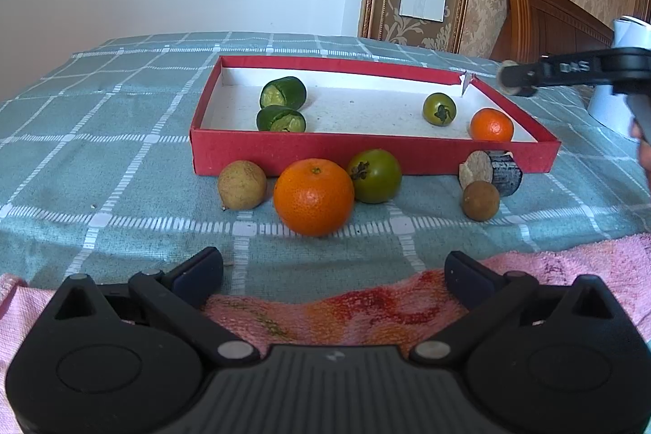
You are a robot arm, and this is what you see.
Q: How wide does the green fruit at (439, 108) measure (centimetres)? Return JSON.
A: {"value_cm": 3.4}
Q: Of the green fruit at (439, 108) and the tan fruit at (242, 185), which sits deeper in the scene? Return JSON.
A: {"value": "green fruit"}
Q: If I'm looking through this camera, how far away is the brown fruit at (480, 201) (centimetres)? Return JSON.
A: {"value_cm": 19.7}
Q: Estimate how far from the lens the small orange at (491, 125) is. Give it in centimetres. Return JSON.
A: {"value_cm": 28.4}
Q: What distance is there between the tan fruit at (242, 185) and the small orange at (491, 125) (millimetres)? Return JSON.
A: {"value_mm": 227}
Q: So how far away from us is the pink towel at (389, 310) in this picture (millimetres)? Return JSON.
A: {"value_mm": 125}
